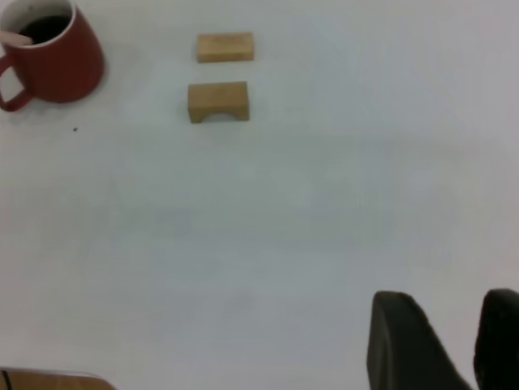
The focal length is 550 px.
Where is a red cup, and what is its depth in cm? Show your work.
Pixel: (60, 59)
Edges: (4, 55), (98, 40)
Size in pixels = sqrt((98 - 4)^2 + (55 - 40)^2) = 95 px
Physical size: about 9.7 cm
Distance = focal length * physical size / size in pixels = 550 * 9.7 / 95 = 56.2 cm
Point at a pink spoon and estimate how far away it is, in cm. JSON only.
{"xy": [7, 39], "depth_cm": 52.9}
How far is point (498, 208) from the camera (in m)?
0.512
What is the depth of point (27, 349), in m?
0.476
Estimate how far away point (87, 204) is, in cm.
54.1
